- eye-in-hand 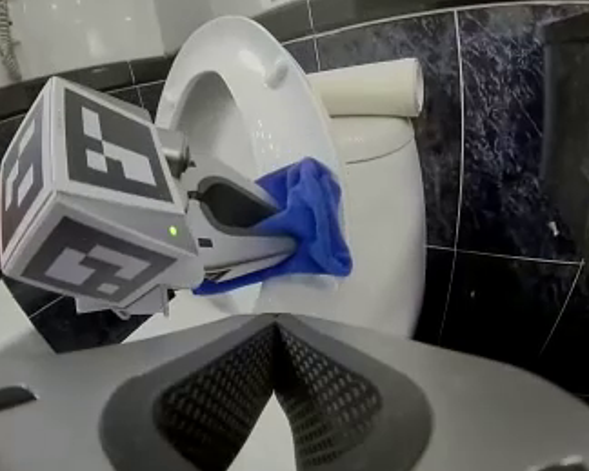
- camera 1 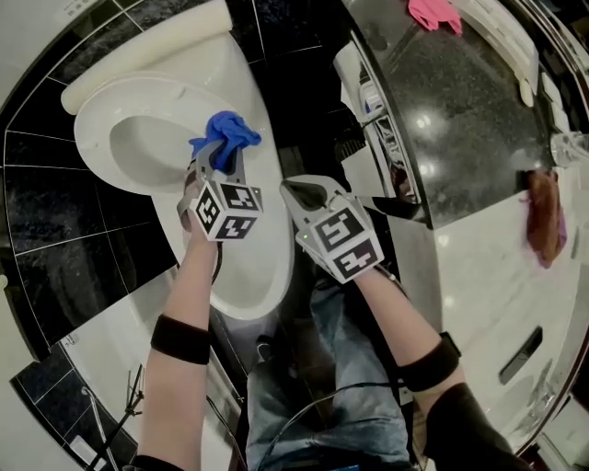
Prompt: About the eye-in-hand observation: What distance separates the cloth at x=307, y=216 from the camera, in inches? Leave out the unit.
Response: 8.4

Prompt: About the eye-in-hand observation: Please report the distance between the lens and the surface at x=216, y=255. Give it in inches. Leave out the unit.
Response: 6.6

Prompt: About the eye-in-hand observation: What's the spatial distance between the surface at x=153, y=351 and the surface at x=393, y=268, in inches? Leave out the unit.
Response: 13.0

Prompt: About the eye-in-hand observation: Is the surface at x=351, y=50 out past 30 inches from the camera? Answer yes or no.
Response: no

